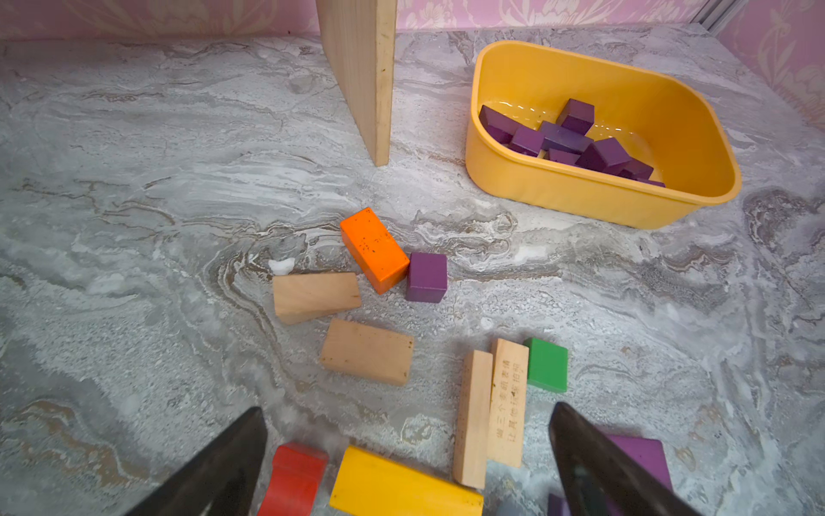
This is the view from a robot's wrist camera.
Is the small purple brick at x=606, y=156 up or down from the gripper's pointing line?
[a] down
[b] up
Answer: b
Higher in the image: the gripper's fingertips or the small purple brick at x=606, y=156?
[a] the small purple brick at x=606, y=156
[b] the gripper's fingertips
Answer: a
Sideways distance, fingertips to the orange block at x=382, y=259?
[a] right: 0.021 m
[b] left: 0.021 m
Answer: b
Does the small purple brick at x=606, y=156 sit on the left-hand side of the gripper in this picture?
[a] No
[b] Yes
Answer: a
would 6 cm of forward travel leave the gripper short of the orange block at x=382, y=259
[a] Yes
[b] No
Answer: a
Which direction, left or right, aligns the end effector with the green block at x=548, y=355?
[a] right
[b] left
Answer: a
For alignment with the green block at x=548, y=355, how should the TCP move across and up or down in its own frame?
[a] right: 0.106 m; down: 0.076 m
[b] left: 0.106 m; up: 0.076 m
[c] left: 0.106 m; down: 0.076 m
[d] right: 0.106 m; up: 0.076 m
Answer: a
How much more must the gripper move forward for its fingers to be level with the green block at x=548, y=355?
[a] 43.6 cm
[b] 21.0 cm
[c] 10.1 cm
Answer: c
